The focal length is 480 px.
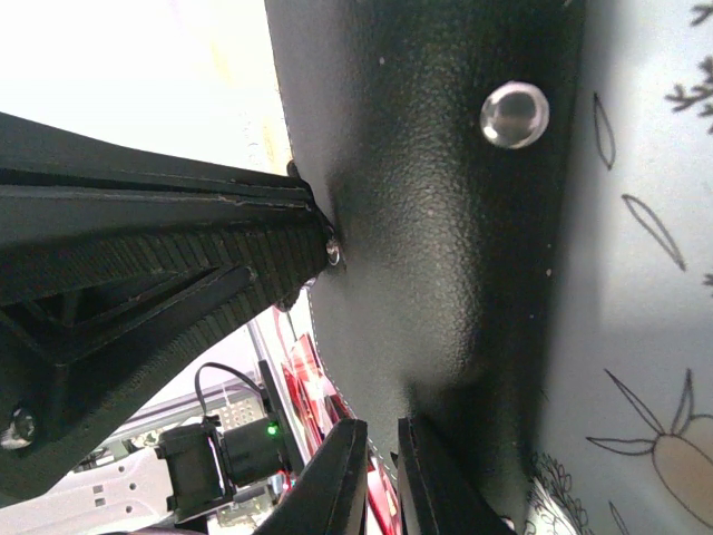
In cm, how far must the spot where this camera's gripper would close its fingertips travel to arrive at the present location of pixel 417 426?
1.3

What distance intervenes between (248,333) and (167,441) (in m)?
0.306

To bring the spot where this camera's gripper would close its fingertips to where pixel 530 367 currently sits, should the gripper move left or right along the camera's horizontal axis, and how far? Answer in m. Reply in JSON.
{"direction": "right", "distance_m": 0.018}

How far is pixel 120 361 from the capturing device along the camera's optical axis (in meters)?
0.097

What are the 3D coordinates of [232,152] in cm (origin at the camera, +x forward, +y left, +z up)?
(39.0, 9.9, 9.3)

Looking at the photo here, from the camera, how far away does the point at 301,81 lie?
0.094m

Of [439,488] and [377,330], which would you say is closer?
[439,488]

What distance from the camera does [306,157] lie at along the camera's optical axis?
10.6 centimetres

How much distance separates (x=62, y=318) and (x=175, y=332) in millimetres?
30

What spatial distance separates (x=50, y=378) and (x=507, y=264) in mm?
92

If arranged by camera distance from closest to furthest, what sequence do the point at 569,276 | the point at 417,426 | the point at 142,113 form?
the point at 569,276 < the point at 417,426 < the point at 142,113

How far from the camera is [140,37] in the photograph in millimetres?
532

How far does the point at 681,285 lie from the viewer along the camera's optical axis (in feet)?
0.154

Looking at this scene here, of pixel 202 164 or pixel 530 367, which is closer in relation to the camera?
pixel 530 367

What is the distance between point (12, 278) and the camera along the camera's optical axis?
0.069 metres

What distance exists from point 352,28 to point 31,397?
3.45 inches

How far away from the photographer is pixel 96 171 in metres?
0.080

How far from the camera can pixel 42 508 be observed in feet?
1.252

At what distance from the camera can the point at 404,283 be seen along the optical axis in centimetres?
7.9

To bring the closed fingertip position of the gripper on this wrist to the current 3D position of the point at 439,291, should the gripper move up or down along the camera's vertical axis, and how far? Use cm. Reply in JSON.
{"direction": "up", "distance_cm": 3.1}

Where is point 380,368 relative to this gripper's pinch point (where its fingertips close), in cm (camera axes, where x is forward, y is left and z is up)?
(0.9, 0.2, 1.3)

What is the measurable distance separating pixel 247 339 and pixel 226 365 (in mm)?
54

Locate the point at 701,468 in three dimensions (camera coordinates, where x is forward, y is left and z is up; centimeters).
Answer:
(5.0, -3.8, -2.2)

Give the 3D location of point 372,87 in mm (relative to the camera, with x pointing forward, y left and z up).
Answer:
(68, -2, 26)

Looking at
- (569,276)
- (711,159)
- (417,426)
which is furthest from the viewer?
(417,426)

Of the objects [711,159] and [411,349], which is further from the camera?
[411,349]

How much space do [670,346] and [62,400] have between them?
4.14 inches
